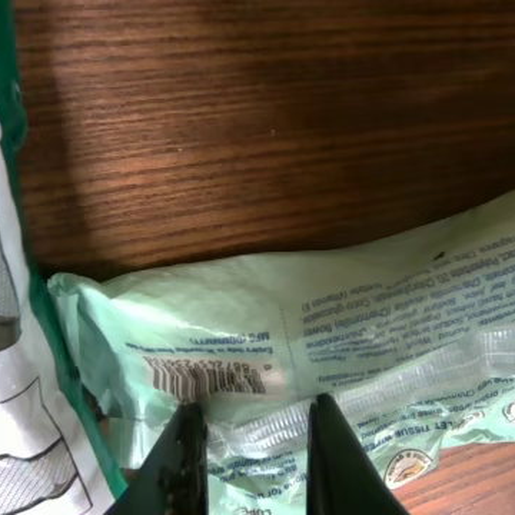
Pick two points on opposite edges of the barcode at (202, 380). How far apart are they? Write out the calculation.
Real span ≈ 2.1 cm
Opposite edges: (154, 377), (262, 384)
Apparent span = sqrt((262 - 154)^2 + (384 - 377)^2) = 108 px
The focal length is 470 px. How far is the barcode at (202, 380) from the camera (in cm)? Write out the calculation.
Depth = focal length * real span / apparent span = 470 * 2.1 / 108 = 9.1 cm
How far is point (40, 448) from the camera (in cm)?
7.7
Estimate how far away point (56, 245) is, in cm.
8.2
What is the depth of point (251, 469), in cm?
9.8
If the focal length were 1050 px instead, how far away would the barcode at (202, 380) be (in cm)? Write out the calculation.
Depth = focal length * real span / apparent span = 1050 * 2.1 / 108 = 20.4 cm
